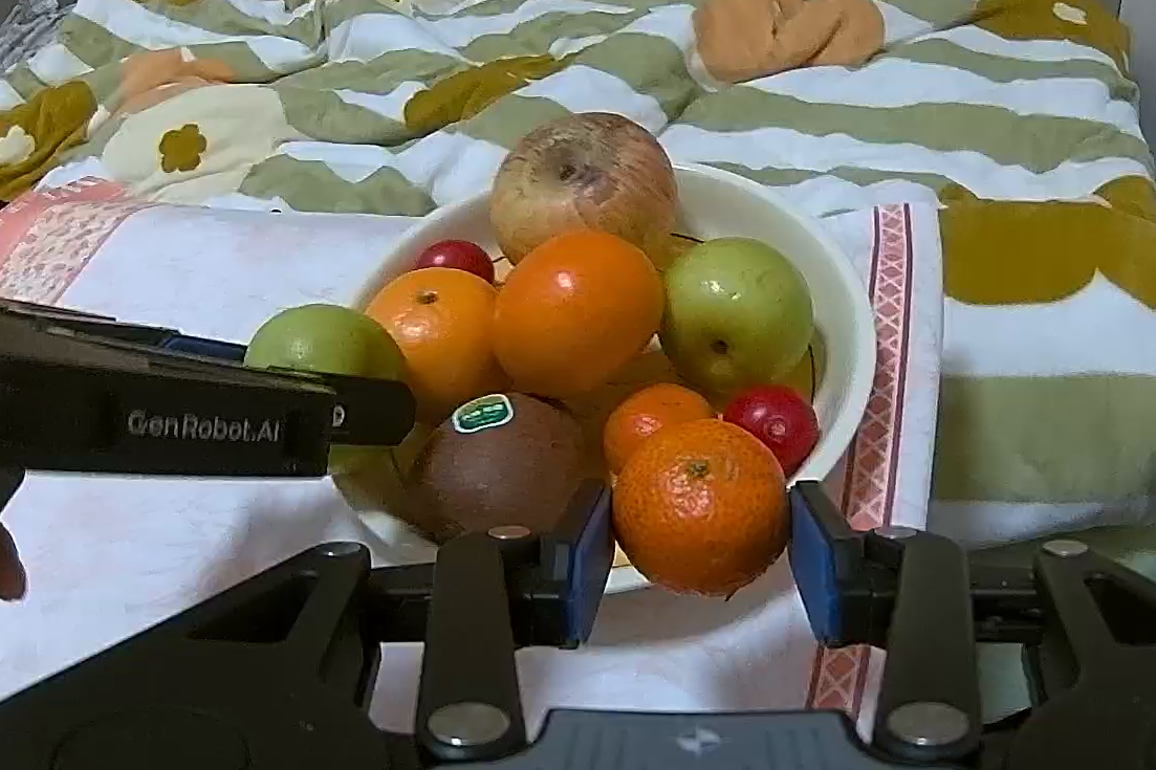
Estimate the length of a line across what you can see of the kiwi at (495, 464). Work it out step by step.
Physical size ≈ 6.1 cm
Opposite edges: (404, 473), (596, 455)
Size in pixels = √((596 - 404)² + (473 - 455)²) = 193 px
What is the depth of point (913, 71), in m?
0.783
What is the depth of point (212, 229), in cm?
38.4
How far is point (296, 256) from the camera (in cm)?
36.1
